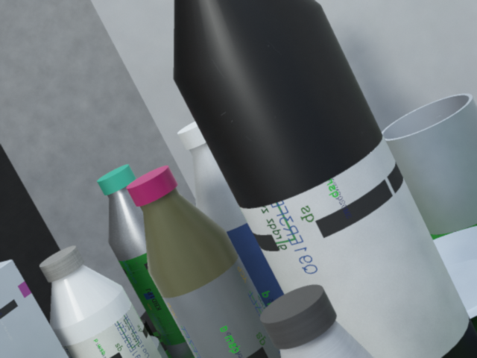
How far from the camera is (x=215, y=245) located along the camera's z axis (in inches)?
23.68

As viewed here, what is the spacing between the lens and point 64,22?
384.2 cm

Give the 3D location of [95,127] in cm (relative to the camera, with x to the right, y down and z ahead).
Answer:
(-57.8, -21.0, 391.0)

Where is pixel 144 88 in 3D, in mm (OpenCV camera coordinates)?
(-113, -109, 1163)

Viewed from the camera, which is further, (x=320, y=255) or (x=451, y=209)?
(x=451, y=209)

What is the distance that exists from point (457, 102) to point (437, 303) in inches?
13.63

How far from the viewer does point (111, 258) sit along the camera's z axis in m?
3.974

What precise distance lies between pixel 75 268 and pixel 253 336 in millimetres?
159

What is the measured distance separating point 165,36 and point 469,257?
1.768ft

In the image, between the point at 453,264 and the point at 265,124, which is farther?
the point at 453,264

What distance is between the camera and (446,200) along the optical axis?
2.566 feet

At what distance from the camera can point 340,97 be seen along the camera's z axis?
0.492 meters

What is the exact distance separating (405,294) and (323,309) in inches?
4.59

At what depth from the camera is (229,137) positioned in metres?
0.494

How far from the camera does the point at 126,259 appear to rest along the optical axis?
2.613ft

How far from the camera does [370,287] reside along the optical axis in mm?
501

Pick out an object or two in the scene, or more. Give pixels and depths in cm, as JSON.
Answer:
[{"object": "bottle", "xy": [199, 274], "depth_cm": 59.6}]

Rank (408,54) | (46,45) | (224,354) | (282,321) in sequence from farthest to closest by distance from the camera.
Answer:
1. (46,45)
2. (408,54)
3. (224,354)
4. (282,321)
